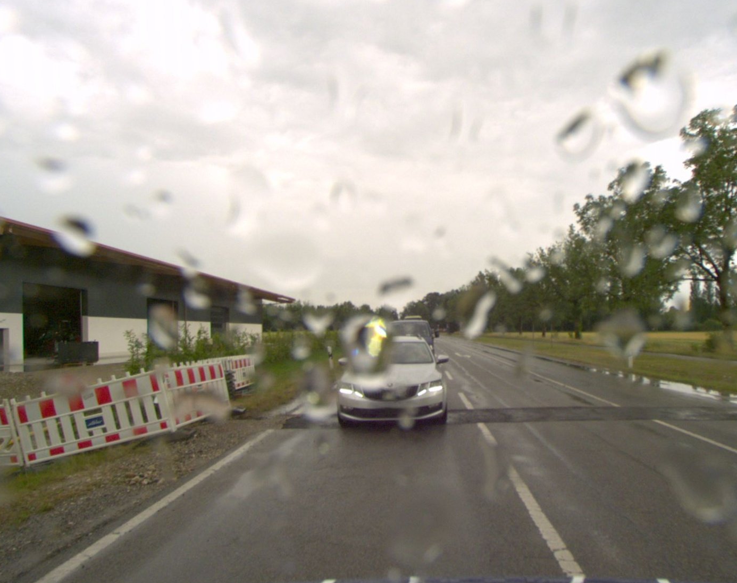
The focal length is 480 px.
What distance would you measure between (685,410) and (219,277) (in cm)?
4459

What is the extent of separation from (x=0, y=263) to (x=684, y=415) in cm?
3486

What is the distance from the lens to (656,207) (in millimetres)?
25537

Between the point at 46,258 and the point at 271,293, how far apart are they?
111 ft

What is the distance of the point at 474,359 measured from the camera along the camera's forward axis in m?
24.2

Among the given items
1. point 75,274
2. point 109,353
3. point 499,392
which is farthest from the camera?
point 109,353

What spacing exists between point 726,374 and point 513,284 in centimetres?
5114

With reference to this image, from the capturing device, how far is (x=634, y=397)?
10.4 metres

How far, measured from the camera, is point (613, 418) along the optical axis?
8.02 m

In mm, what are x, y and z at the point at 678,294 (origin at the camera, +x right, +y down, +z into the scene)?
(21416, 223, 31153)

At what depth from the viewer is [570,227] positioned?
52436 mm

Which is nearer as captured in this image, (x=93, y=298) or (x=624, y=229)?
(x=624, y=229)

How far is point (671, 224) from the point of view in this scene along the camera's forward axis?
23.5m

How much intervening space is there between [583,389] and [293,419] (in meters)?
7.63

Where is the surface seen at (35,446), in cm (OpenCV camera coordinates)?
(-737, 354, 1148)

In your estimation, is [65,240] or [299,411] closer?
[299,411]

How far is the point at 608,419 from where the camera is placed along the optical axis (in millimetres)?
7975

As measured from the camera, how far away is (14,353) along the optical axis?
101ft

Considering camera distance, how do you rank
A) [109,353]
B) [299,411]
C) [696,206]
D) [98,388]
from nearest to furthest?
1. [299,411]
2. [98,388]
3. [696,206]
4. [109,353]

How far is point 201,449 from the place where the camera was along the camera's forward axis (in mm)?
7134

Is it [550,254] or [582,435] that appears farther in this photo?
[550,254]

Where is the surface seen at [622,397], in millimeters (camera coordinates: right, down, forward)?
(6061, 2492, 10657)

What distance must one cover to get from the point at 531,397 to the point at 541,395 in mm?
420
